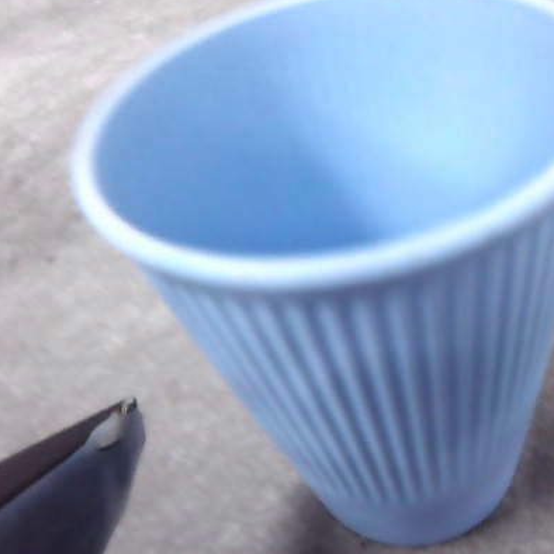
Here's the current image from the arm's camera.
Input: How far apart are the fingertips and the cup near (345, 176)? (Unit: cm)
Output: around 5.2 cm
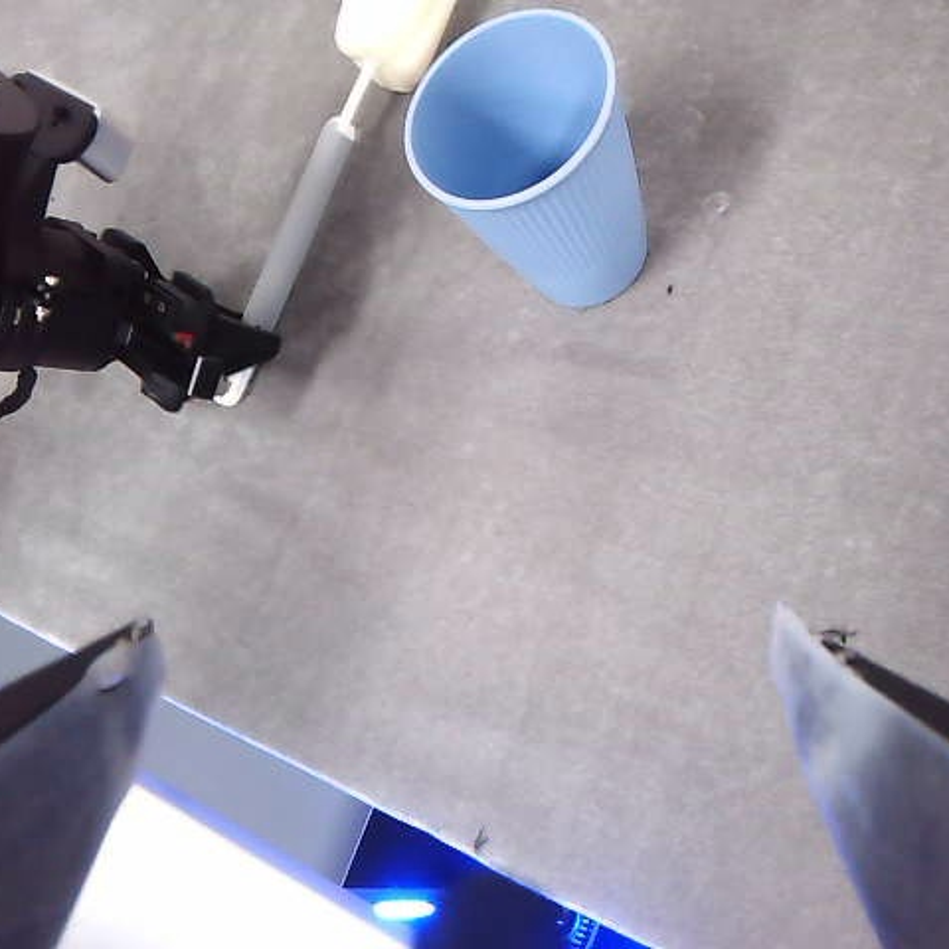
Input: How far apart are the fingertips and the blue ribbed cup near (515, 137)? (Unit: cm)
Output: around 29.4 cm
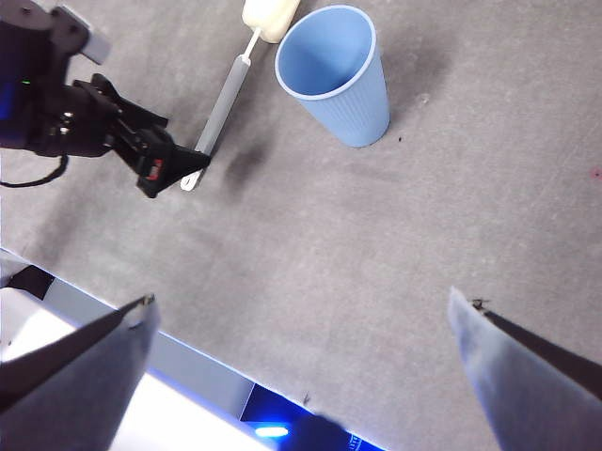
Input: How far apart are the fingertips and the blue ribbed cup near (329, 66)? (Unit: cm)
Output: around 29.5 cm
